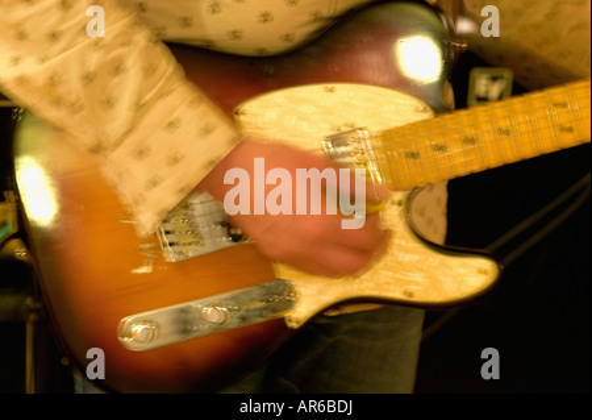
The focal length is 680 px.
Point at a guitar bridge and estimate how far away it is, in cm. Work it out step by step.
Location: (196, 229)
Edges: (158, 237), (240, 229)
Size in pixels = sqrt((240 - 158)^2 + (237 - 229)^2) = 82 px
Physical size: about 7.1 cm
Distance from the camera = focal length * physical size / size in pixels = 680 * 7.1 / 82 = 58.9 cm
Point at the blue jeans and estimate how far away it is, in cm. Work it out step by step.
Location: (336, 358)
Edges: (78, 393), (420, 340)
Size in pixels = sqrt((420 - 78)^2 + (393 - 340)^2) = 346 px
Physical size: about 35.9 cm
Distance from the camera = focal length * physical size / size in pixels = 680 * 35.9 / 346 = 70.6 cm
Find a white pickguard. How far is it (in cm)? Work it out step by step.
Location: (407, 248)
Edges: (299, 87), (428, 303)
Size in pixels = sqrt((428 - 299)^2 + (303 - 87)^2) = 252 px
Physical size: about 22.6 cm
Distance from the camera = focal length * physical size / size in pixels = 680 * 22.6 / 252 = 61.0 cm
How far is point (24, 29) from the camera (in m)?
0.498
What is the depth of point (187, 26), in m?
0.592
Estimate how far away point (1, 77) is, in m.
0.502
